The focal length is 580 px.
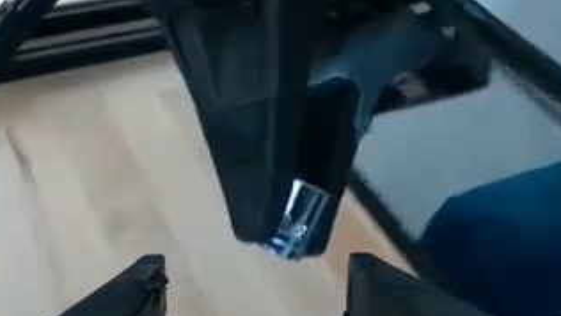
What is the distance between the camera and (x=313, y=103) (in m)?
0.18

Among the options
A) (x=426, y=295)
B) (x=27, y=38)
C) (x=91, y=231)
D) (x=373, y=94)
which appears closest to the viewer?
(x=426, y=295)

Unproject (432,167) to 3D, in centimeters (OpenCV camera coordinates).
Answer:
(42.2, 3.0, 168.7)

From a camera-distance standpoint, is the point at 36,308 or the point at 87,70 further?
the point at 87,70

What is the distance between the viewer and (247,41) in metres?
0.16

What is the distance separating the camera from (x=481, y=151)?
1779mm

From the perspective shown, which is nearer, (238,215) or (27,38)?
(238,215)

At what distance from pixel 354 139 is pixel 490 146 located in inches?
68.44

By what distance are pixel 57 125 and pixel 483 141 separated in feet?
5.18

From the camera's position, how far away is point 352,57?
17.6cm

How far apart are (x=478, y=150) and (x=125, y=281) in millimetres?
1791

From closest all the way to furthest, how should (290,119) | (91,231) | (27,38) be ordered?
(290,119)
(91,231)
(27,38)

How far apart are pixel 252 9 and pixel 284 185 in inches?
1.96

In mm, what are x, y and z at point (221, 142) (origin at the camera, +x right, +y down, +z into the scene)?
(-17, -4, 158)

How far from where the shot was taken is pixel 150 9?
167mm

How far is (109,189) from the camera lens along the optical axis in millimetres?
407

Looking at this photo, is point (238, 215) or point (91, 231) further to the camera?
point (91, 231)

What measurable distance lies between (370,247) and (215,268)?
113mm

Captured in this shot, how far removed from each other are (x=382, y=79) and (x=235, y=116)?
5.2cm

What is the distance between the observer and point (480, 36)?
0.530ft

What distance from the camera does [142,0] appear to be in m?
0.16

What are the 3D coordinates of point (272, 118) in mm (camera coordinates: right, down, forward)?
(-2, -10, 148)

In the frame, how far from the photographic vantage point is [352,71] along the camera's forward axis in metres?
0.17
